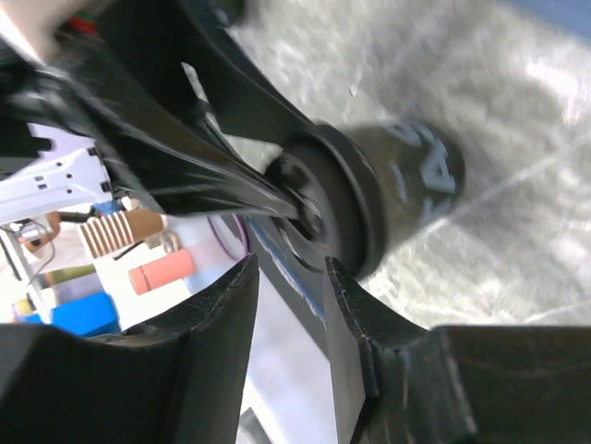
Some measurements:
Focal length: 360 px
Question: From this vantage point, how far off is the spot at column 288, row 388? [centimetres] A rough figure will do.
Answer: 58

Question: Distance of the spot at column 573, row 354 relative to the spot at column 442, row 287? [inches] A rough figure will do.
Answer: 10

